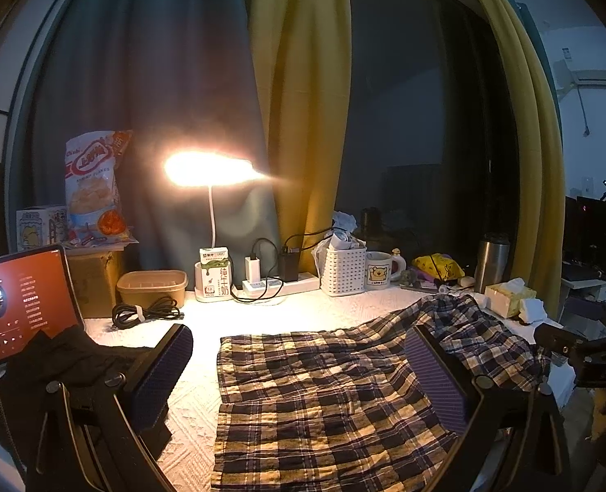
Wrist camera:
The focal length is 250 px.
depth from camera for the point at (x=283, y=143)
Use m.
0.559 m.
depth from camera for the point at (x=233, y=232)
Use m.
0.571 m.
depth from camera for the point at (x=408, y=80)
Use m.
0.898 m.
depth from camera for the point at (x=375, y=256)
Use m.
0.669 m.
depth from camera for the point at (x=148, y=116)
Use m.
0.440 m.
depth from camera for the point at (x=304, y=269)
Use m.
0.663 m.
